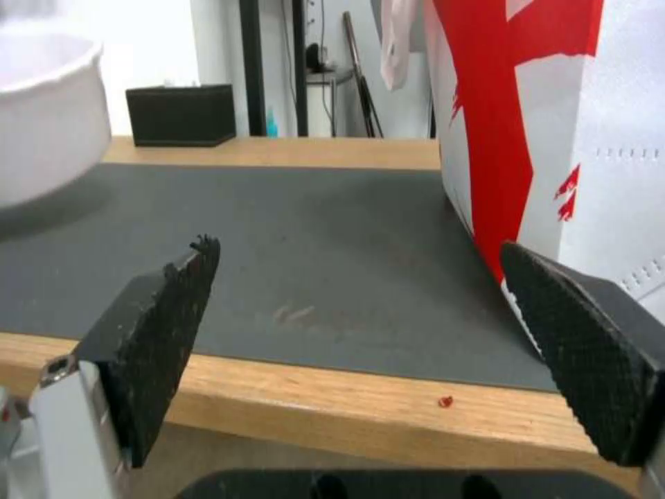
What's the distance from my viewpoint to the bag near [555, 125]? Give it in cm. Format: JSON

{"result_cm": 18.7}

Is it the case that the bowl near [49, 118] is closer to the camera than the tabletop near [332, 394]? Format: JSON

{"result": false}

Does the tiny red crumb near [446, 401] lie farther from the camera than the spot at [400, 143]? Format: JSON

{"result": false}

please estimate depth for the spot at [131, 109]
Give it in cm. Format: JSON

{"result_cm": 75.8}

